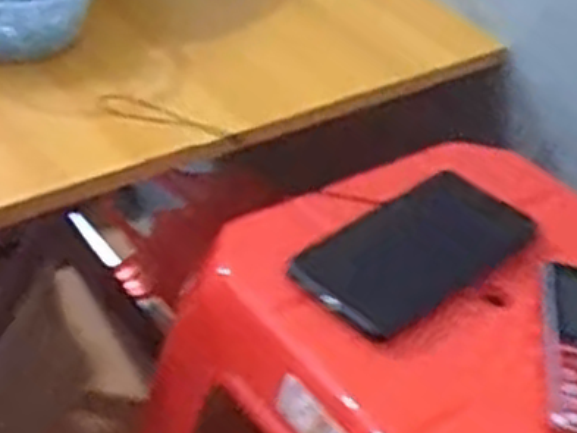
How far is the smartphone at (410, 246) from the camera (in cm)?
62.7
